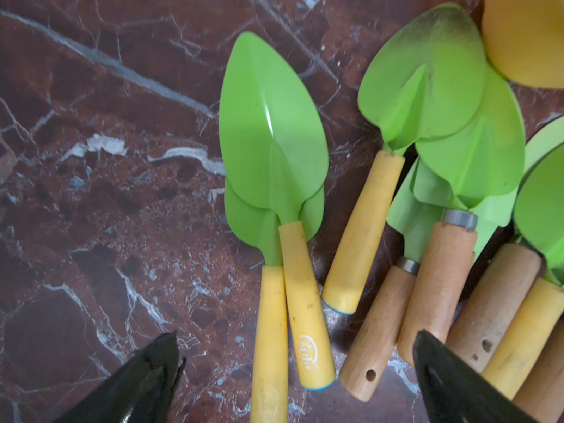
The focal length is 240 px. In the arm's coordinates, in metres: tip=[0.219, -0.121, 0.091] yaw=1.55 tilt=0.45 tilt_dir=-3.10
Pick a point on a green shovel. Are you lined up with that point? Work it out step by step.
Green shovel: at (273, 138)
Going straight down, the gripper lands at: (297, 290)
Error right in the image ≈ -0.016 m
Error up in the image ≈ 0.094 m
Image right, in the arm's axes = (cos(yaw), sin(yaw)) = (cos(1.55), sin(1.55)) = (0.021, 1.000)
Image up, in the arm's axes = (-sin(yaw), cos(yaw)) = (-1.000, 0.021)
Move = error right * image right + error up * image up = -0.016 * (0.021, 1.000) + 0.094 * (-1.000, 0.021) = (-0.094, -0.014) m
Target = tip + move = (0.219, -0.121) + (-0.094, -0.014) = (0.125, -0.135) m
Distance to move = sqrt((-0.094)^2 + (-0.014)^2) = 0.095 m
Lined up (within 0.02 m)? 0.095 >= 0.02, so no
